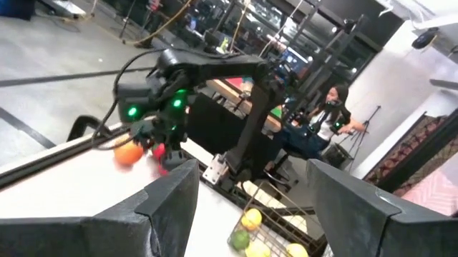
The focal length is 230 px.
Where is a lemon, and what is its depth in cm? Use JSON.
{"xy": [252, 218], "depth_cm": 63.3}
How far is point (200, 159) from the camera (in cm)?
84.2
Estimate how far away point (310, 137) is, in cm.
232.0
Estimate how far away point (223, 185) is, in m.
0.75
